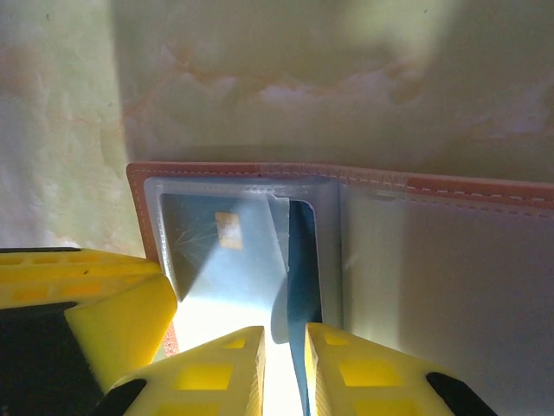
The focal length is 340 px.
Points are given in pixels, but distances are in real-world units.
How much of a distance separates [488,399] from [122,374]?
0.097 metres

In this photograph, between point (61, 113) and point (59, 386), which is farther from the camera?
point (61, 113)

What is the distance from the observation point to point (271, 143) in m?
0.096

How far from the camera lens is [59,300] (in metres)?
0.091

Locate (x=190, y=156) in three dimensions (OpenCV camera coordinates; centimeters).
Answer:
(-3.0, -1.8, 11.4)

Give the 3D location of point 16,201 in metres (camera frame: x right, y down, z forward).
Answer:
(-0.157, -0.004, 0.199)

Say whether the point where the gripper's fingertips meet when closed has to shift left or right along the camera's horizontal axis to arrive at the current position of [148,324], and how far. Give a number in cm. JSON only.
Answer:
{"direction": "left", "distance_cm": 4.3}

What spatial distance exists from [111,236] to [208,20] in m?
0.107

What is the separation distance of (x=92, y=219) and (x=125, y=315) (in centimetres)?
8.2

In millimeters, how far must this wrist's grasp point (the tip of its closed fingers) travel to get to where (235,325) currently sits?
25

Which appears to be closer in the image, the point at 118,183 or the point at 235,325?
the point at 235,325

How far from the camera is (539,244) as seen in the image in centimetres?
7.0

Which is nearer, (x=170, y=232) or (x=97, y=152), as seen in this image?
(x=170, y=232)

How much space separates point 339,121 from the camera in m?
0.084

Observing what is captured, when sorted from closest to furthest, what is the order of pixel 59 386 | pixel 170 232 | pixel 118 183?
pixel 59 386 → pixel 170 232 → pixel 118 183

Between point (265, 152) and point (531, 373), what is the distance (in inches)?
3.35

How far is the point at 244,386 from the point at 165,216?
0.065 meters

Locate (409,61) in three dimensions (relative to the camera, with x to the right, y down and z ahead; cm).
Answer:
(2.8, -3.2, 7.2)

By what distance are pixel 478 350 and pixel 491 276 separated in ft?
0.068

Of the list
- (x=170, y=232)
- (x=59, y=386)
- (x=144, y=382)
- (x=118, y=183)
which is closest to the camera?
(x=144, y=382)

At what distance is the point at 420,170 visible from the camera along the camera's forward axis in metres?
0.077

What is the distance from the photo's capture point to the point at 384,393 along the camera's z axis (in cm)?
5.8

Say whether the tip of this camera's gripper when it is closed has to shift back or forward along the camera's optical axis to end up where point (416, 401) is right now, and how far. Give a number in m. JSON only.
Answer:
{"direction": "back", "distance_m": 0.036}

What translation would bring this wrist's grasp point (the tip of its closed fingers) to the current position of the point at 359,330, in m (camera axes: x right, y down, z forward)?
(0.022, 0.000, 0.007)

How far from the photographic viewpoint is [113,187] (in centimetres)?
14.3

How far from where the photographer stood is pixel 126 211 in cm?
14.3

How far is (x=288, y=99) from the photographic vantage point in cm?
8.9
